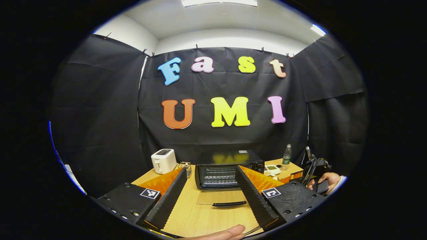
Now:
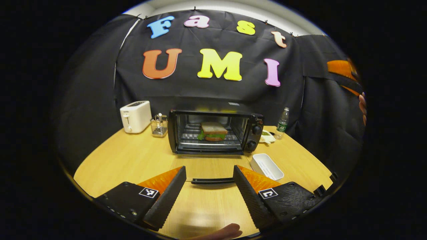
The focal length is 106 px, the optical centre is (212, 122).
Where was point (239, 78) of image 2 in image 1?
[248, 123]
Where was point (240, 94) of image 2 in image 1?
[250, 137]
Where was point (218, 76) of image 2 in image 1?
[229, 124]
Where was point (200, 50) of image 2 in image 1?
[211, 100]
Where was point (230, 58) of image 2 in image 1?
[237, 104]
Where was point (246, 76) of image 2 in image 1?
[254, 120]
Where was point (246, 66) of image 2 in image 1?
[253, 109]
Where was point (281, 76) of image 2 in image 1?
[286, 110]
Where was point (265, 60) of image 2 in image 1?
[268, 98]
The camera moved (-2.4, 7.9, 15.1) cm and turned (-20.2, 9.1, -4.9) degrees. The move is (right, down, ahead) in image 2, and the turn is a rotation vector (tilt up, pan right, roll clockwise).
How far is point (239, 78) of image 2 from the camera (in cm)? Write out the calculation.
Match in image 1: (248, 123)
Lens distortion: too large to triangulate
Depth ≈ 69.8 cm
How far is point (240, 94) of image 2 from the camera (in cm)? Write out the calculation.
Match in image 1: (250, 137)
Lens distortion: too large to triangulate
Depth ≈ 71.8 cm
